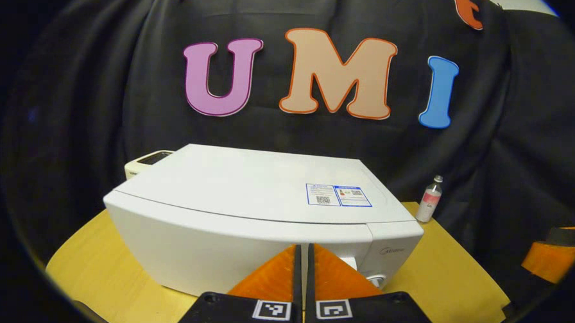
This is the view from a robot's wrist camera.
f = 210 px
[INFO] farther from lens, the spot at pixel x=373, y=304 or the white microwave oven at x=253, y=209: The white microwave oven at x=253, y=209
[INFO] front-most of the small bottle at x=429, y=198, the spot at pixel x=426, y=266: The spot at pixel x=426, y=266
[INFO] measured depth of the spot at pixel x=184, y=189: 0.229 m
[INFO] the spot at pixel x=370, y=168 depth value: 0.642 m
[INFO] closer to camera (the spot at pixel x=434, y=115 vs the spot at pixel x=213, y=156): The spot at pixel x=213, y=156
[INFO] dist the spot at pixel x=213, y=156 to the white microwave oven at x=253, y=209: 0.184 m
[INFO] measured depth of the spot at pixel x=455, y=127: 0.538 m
